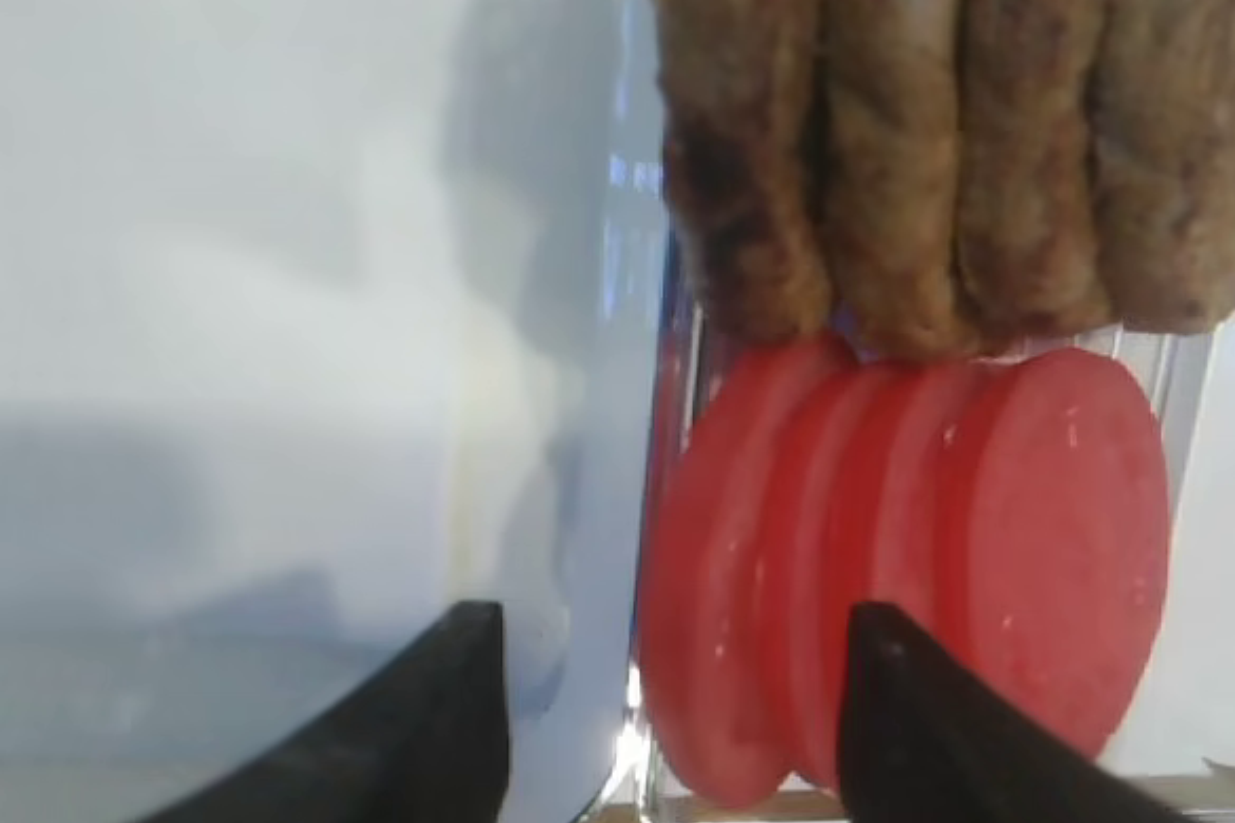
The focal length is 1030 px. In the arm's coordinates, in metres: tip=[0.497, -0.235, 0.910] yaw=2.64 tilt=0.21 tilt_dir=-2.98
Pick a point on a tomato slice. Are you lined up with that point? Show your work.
Tomato slice: pixel (697, 653)
Where the gripper would land: (647, 600)
Offset right in the image ≈ 0.007 m
Offset up in the image ≈ -0.008 m
Image right, in the arm's axes = (cos(yaw), sin(yaw)) = (cos(2.64), sin(2.64)) = (-0.877, 0.481)
Image up, in the arm's axes = (-sin(yaw), cos(yaw)) = (-0.481, -0.877)
Move = offset right × image right + offset up × image up = 0.007 × (-0.877, 0.481) + (-0.008) × (-0.481, -0.877) = (-0.002, 0.010) m
New position = tip + move = (0.497, -0.235) + (-0.002, 0.010) = (0.495, -0.225) m
Distance to move = √((-0.002)² + 0.010²) = 0.010 m
Lined up (within 0.02 m)? 0.010 < 0.02, so yes
